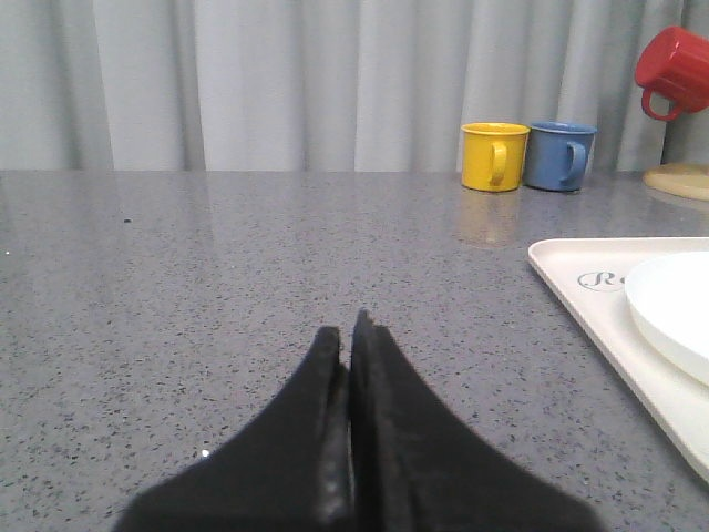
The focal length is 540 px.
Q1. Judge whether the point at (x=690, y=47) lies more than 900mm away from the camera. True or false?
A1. False.

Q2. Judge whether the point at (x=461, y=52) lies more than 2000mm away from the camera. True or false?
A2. False.

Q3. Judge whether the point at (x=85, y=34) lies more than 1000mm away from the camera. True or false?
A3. False.

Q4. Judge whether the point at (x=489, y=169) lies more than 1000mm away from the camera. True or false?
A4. False.

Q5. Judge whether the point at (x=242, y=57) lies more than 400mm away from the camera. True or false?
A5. True.

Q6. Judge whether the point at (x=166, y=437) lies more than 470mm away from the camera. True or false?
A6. False.

